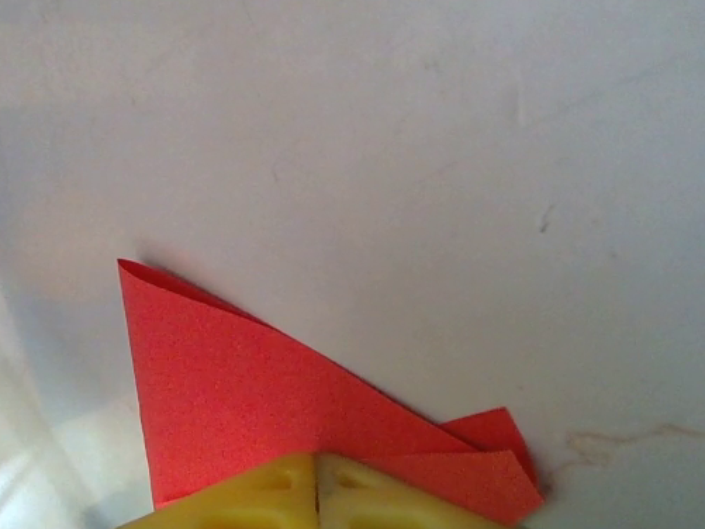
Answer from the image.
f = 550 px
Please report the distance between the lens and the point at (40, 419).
around 217 mm
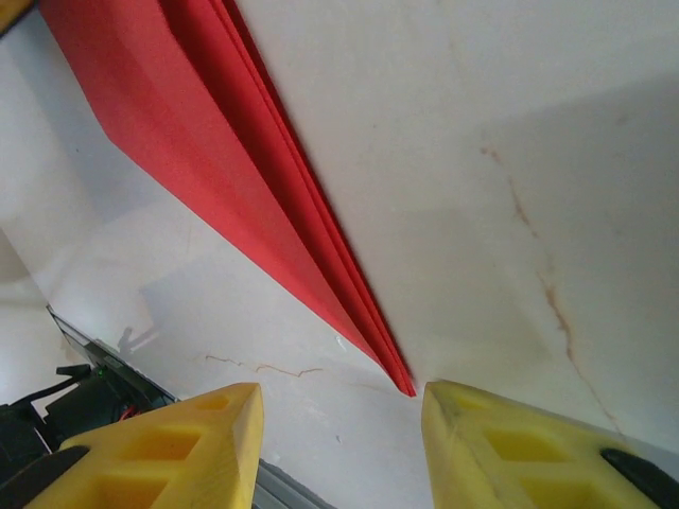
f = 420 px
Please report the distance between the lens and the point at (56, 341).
around 638 mm
